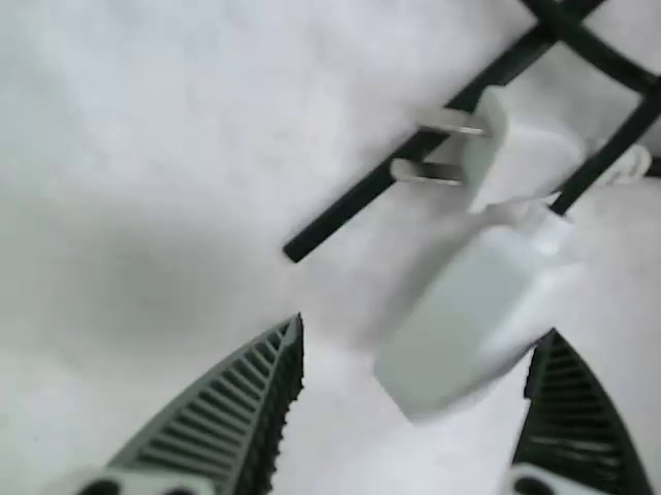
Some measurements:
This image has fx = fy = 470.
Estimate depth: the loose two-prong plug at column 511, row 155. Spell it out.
ten centimetres
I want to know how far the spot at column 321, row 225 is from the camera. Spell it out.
eleven centimetres
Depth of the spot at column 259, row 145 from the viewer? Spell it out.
ten centimetres
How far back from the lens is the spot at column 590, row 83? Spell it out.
nine centimetres
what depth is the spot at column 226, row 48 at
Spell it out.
eight centimetres
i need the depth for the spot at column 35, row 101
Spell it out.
nine centimetres
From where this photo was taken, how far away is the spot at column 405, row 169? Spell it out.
ten centimetres
